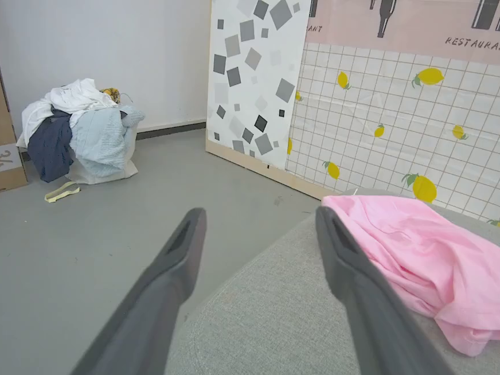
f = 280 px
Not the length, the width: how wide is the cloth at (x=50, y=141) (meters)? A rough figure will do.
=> ~0.15 meters
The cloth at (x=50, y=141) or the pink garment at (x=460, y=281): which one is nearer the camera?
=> the pink garment
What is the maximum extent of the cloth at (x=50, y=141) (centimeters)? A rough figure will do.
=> ~24 centimeters
